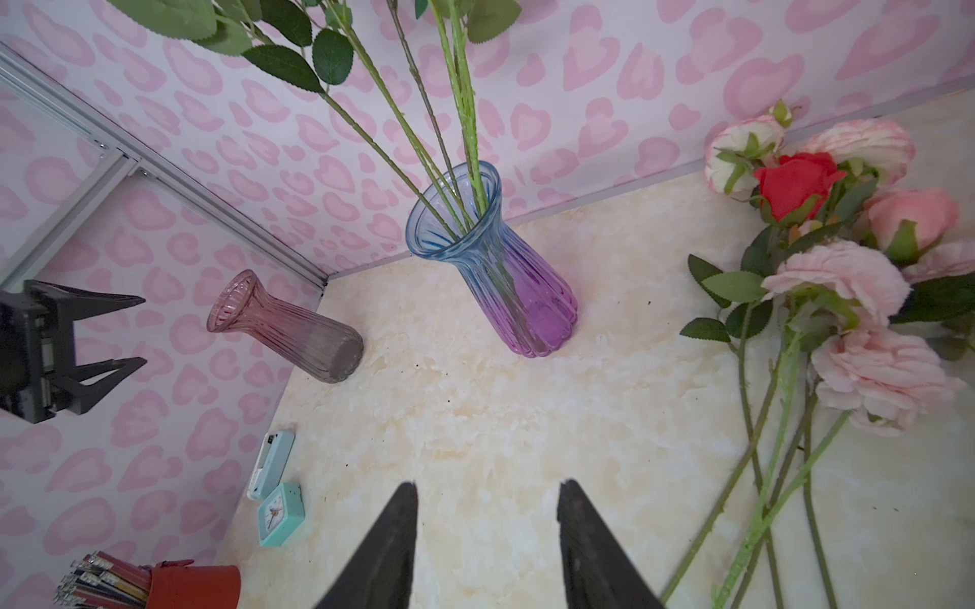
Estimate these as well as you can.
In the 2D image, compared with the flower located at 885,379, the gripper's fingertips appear lower.
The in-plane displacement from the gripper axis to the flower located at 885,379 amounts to 279 mm to the right and 60 mm down.
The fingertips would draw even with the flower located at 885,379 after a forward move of 124 mm.
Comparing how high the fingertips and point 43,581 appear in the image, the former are higher.
